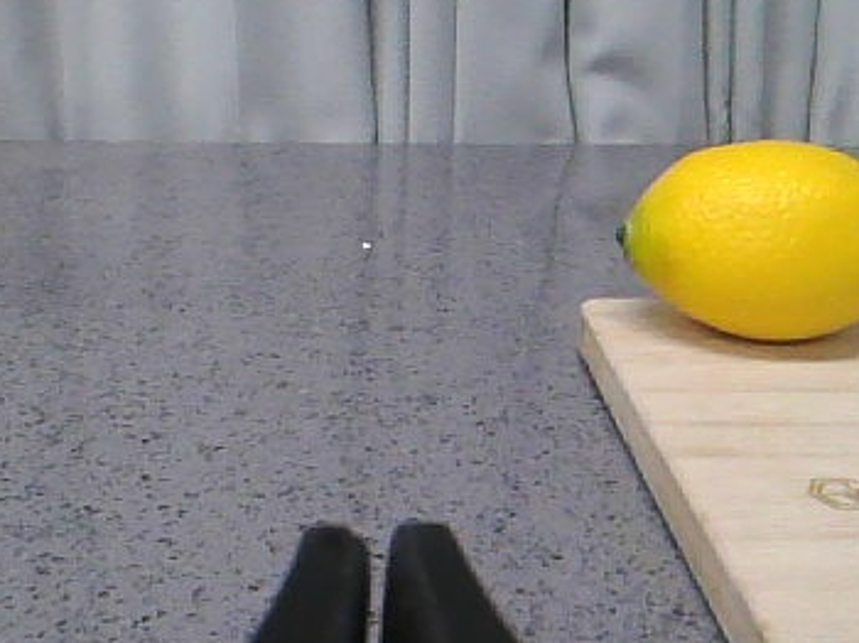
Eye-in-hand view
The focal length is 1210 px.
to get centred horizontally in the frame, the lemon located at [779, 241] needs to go left.
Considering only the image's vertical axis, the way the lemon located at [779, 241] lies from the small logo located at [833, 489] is up.
